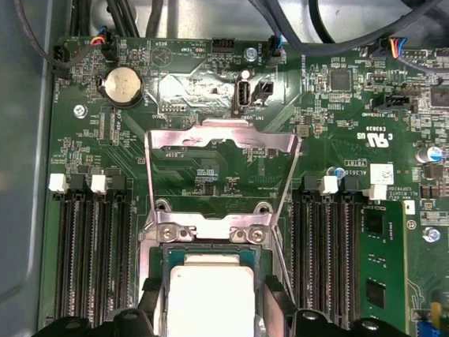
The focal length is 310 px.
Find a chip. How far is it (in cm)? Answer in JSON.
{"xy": [339, 76], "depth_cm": 17.8}
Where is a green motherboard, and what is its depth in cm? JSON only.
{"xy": [364, 258], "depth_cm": 15.8}
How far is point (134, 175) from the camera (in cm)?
17.1
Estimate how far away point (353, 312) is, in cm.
16.1
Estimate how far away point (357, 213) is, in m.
0.164
